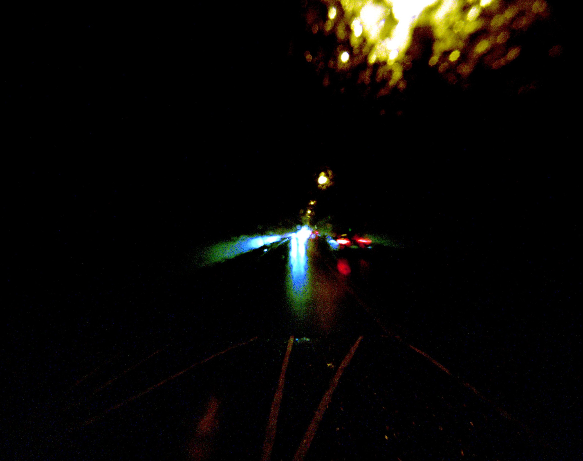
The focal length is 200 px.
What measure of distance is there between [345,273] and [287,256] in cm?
617

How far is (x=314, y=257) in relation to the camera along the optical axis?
41.2ft

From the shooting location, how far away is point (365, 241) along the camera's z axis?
8.75 metres

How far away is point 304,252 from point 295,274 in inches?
301

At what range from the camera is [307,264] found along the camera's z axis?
32.7ft

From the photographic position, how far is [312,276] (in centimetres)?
737

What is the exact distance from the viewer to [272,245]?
21.6 metres

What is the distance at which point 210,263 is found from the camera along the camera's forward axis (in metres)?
8.49

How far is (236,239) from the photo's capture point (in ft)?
41.6

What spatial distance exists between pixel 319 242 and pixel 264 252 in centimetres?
1291

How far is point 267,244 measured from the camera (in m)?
23.5

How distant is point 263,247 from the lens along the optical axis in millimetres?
19878

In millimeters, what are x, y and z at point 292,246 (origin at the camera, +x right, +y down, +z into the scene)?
(1, 1444, 21758)

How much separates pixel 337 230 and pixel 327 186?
23141mm

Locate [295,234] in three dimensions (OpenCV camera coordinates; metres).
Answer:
(0.56, 0.34, 41.51)

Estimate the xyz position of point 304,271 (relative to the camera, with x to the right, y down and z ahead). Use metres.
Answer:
(0.49, 1.58, 8.31)

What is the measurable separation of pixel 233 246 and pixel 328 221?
39.4m
